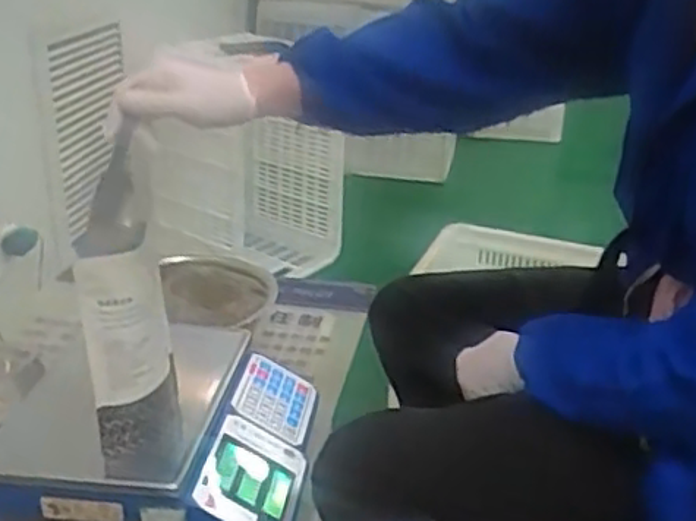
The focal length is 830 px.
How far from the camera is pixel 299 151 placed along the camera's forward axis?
7.574 ft

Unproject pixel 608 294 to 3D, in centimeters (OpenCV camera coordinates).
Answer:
(33.3, 4.4, 106.4)

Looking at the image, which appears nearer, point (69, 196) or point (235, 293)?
point (235, 293)

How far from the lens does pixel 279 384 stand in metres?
1.063

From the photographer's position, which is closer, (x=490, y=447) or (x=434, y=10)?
(x=490, y=447)

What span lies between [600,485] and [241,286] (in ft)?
1.998

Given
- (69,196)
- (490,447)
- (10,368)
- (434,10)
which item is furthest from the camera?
(69,196)

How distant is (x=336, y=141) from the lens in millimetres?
2170

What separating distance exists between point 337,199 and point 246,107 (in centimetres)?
146.0

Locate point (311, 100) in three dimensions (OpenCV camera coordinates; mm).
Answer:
(-39, -173, 895)

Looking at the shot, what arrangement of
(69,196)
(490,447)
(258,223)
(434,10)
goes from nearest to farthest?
1. (490,447)
2. (434,10)
3. (69,196)
4. (258,223)

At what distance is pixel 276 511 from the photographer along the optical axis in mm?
883

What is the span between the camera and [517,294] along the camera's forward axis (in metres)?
1.154

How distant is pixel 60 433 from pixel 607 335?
2.647 ft

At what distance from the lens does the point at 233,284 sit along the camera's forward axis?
4.057 ft

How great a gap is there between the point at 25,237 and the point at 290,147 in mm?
889

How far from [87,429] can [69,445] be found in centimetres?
3.3

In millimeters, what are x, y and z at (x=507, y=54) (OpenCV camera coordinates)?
(177, -228, 921)

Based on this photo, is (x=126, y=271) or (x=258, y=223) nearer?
(x=126, y=271)

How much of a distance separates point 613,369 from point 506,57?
1.247 ft

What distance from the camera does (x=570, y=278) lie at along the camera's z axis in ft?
3.651

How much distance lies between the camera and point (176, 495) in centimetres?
81.6

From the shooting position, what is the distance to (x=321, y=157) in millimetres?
2258
